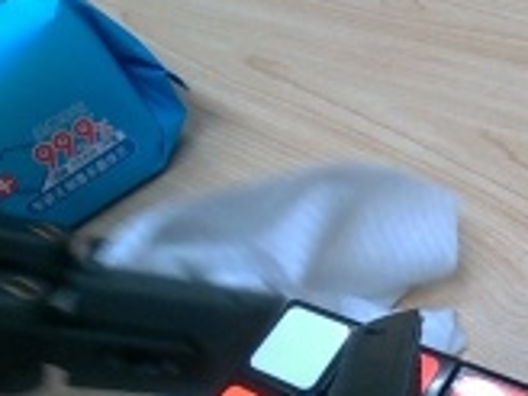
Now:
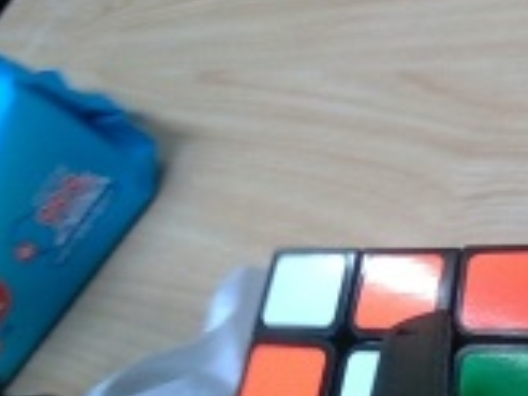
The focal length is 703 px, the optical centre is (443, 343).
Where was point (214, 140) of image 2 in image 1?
[249, 130]
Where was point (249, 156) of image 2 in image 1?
[290, 161]
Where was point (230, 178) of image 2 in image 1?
[262, 178]
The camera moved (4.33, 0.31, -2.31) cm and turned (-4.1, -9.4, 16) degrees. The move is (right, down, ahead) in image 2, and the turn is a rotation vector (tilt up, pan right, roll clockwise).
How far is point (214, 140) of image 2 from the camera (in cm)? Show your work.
Same point in image 1: (249, 130)
Lens distortion: small
With the camera's turn undone = (249, 130) rotated by (4.1, 9.4, -16) degrees = (308, 129)
Shift in x = 308 - 214 = 94 px
Pixels from centre = 308 - 443 = -135 px
Depth = (focal length * move right - pixels from centre * move ahead) / shift = (703 * 4.33 - (-135) * (-2.31)) / 94 = (3043.99 - 311.85) / 94 = 2732.14 / 94 = 29.1 cm
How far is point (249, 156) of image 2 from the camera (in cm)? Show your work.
Same point in image 1: (290, 161)
Lens distortion: small
With the camera's turn undone = (290, 161) rotated by (4.1, 9.4, -16) degrees = (354, 146)
Shift in x = 354 - 249 = 105 px
Pixels from centre = 354 - 443 = -89 px
Depth = (focal length * move right - pixels from centre * move ahead) / shift = (703 * 4.33 - (-89) * (-2.31)) / 105 = (3043.99 - 205.59) / 105 = 2838.4 / 105 = 27.0 cm
